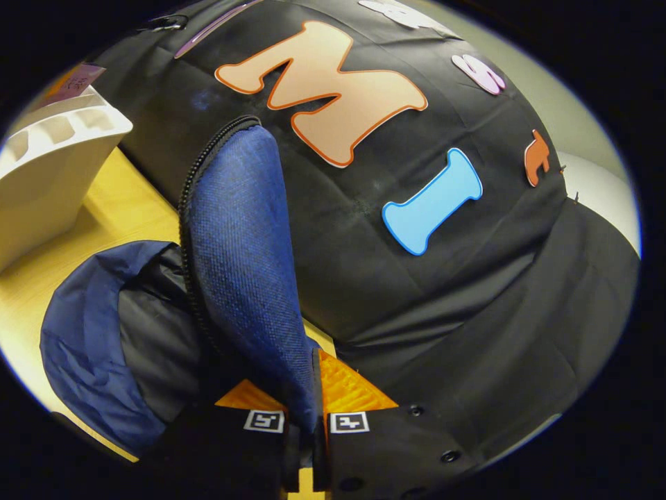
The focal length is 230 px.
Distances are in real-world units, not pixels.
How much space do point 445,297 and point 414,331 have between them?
15.9cm

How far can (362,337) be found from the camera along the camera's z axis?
24.68 inches

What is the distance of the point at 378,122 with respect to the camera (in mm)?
381

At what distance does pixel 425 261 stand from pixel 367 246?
171 mm

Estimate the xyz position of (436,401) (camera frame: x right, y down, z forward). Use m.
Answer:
(0.378, 0.576, 0.529)

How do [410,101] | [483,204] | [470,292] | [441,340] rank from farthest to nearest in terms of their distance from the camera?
[441,340] > [470,292] > [483,204] > [410,101]

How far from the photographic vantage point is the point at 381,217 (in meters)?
0.477

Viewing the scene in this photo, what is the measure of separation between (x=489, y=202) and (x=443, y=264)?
0.816 feet

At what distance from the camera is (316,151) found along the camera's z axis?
1.315 feet

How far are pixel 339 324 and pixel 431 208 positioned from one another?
1.381ft

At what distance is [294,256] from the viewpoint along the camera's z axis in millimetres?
492

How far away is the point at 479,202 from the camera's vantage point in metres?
0.499

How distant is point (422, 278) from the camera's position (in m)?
0.559

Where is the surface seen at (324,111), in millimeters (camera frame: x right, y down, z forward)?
(-8, -310, 361)

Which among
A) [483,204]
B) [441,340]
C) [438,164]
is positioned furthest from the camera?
[441,340]

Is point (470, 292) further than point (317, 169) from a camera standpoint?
Yes

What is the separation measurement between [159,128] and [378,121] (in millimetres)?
499

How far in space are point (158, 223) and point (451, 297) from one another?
807 mm

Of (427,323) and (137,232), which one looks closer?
(137,232)

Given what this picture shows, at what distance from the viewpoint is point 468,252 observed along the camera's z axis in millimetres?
554

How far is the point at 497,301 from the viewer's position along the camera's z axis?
636 millimetres

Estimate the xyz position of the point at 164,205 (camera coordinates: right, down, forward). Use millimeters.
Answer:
(-395, -124, 408)
